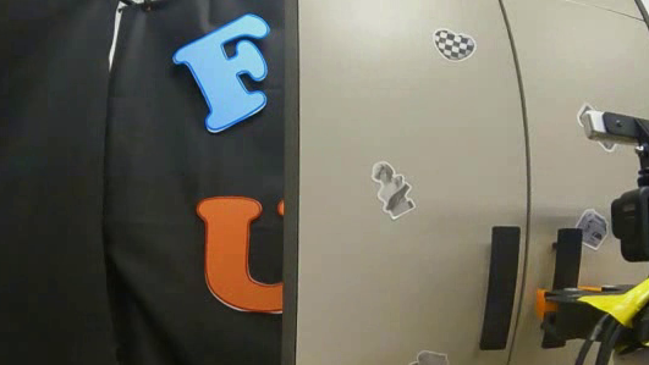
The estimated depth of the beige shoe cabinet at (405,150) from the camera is 404 millimeters.
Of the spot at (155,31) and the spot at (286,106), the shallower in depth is the spot at (286,106).
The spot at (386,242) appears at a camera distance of 399 millimeters.
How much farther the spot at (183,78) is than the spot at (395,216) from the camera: 576 millimeters.
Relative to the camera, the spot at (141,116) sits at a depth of 962 millimeters.
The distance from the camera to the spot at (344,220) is 404 millimeters.
